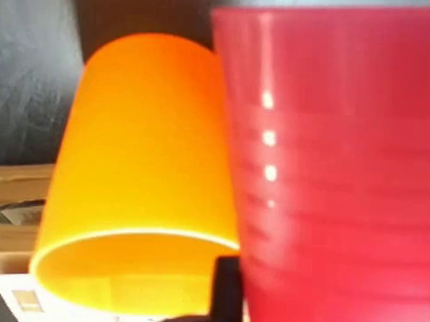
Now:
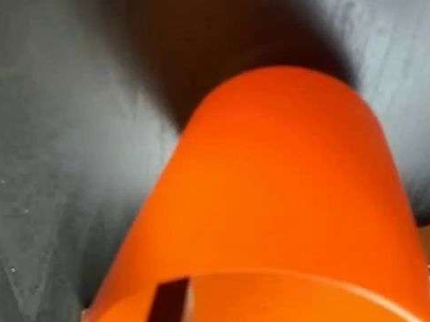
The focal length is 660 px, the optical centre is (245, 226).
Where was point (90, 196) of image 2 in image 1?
[0, 92]
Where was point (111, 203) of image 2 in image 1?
[17, 100]
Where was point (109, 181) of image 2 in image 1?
[15, 86]
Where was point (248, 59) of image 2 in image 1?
[131, 28]
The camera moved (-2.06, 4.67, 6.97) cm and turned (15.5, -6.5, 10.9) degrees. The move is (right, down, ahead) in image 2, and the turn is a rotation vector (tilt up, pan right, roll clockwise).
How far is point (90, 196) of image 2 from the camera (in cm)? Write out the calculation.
In image 1: (0, 92)
Lens distortion: small
With the camera's turn undone = (0, 92) rotated by (-15.5, 6.5, -10.9) degrees = (81, 313)
Disparity in y = 313 - 196 = 117 px
Pixels from centre = 313 - 226 = 87 px
Depth = (focal length * move down - pixels from centre * move ahead) / disparity = (660 * 4.67 - 87 * 6.97) / 117 = (3082.2 - 606.39) / 117 = 2475.81 / 117 = 21.2 cm
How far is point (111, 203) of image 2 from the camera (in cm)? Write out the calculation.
In image 1: (17, 100)
Lens distortion: small
With the camera's turn undone = (17, 100) rotated by (-15.5, 6.5, -10.9) degrees = (97, 317)
Disparity in y = 317 - 203 = 114 px
Pixels from centre = 317 - 226 = 91 px
Depth = (focal length * move down - pixels from centre * move ahead) / disparity = (660 * 4.67 - 91 * 6.97) / 114 = (3082.2 - 634.27) / 114 = 2447.93 / 114 = 21.5 cm
